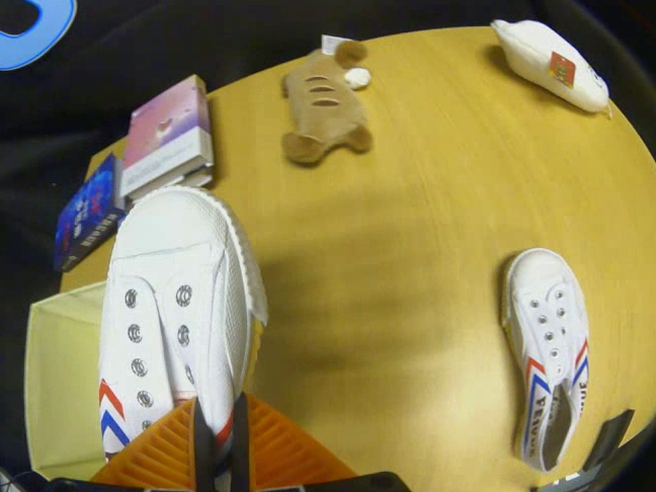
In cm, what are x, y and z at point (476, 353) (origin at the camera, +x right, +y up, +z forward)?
(15.9, -11.6, 29.8)

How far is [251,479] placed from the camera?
0.068 m

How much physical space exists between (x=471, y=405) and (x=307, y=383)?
184mm

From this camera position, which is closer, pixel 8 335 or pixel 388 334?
pixel 388 334

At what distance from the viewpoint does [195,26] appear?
1.628 ft

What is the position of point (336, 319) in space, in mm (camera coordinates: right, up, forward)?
(12, -91, 360)

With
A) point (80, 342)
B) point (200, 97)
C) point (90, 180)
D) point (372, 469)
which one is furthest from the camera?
point (90, 180)

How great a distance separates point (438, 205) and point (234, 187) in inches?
11.78

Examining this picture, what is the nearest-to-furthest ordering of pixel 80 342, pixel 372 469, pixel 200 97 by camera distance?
1. pixel 372 469
2. pixel 80 342
3. pixel 200 97

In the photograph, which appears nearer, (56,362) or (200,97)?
(56,362)

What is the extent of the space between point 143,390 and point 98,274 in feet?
1.737

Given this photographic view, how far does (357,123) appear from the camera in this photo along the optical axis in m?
0.404

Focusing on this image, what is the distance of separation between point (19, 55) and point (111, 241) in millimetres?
583

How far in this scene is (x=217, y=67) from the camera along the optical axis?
24.16 inches

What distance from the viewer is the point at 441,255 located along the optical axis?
1.151ft

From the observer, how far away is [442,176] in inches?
15.09

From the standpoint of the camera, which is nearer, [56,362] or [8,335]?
[56,362]

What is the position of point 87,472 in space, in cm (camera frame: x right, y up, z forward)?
(-30.3, -37.2, 26.5)

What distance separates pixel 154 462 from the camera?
70mm

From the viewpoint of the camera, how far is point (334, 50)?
442 millimetres

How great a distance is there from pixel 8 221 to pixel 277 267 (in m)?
1.020

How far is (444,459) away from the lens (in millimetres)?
257

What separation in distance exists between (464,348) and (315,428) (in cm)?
18.3
